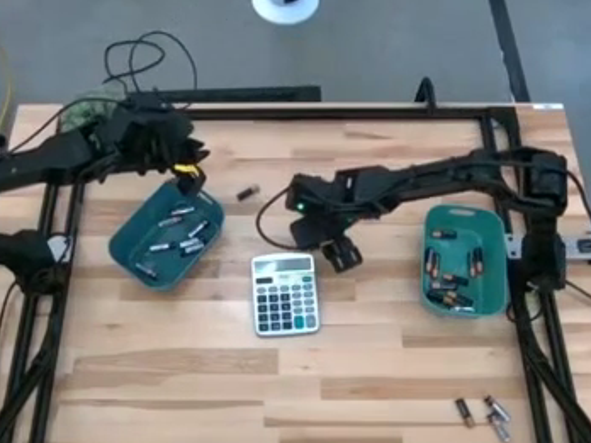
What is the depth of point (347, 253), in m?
0.974
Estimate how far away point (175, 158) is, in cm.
89.8
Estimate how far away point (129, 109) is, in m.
0.771
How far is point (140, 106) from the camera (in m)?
0.786
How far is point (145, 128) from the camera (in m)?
0.782
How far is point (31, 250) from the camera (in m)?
0.891
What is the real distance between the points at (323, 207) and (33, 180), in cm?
43.5
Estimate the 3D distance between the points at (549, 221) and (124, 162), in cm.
63.1
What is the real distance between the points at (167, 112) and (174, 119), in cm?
1.9
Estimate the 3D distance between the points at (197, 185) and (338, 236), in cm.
28.1
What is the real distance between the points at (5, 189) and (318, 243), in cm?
49.1
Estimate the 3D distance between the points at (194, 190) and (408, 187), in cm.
33.8
